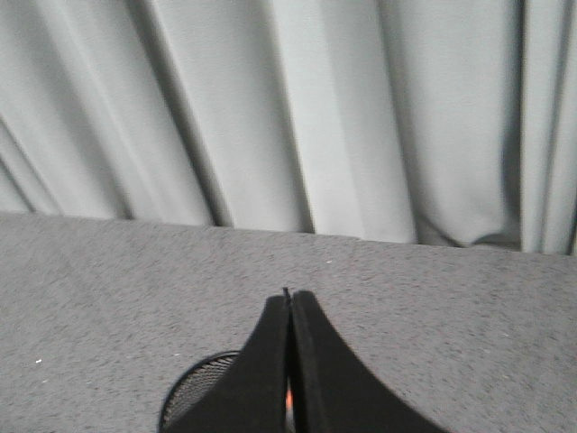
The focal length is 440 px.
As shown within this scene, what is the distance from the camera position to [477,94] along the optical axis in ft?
1.448

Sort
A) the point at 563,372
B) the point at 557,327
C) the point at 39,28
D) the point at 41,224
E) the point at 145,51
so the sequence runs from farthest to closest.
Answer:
the point at 41,224
the point at 39,28
the point at 145,51
the point at 557,327
the point at 563,372

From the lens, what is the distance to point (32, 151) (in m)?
0.641

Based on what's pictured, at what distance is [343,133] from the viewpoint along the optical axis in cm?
46.9

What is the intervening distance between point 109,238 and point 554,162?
1.888 feet

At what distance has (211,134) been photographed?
0.524 meters

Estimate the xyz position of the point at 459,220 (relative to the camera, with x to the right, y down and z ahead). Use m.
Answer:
(0.206, 0.016, 0.547)

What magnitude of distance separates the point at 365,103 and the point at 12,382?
1.564 ft

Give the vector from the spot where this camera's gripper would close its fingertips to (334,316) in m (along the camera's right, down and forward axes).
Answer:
(0.044, 0.084, 0.351)

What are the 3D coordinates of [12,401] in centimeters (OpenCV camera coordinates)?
(-28.8, 20.0, 45.7)

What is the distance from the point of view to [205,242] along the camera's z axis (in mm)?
608

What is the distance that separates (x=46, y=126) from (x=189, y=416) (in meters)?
0.643

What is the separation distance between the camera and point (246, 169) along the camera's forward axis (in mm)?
551

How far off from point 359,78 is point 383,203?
15.4 cm

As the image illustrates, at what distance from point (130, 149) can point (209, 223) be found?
15.2 cm

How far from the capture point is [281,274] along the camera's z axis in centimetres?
53.1

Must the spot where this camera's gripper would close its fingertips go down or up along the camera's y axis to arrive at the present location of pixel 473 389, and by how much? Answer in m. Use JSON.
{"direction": "down", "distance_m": 0.124}

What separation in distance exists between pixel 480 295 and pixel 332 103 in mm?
249

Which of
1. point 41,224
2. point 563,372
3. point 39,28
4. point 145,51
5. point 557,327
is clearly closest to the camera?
point 563,372

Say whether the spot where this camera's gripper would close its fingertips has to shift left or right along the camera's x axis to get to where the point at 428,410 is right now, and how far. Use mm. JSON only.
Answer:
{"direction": "right", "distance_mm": 114}

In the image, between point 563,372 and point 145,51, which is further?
point 145,51

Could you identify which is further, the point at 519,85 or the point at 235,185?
the point at 235,185

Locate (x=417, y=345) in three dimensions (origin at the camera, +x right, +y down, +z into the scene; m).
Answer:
(0.120, 0.132, 0.423)

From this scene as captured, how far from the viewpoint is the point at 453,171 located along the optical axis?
20.00 inches

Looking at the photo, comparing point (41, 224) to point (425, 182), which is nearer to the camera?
point (425, 182)

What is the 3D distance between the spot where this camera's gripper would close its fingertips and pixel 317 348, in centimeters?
3.5

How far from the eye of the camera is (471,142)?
1.567 feet
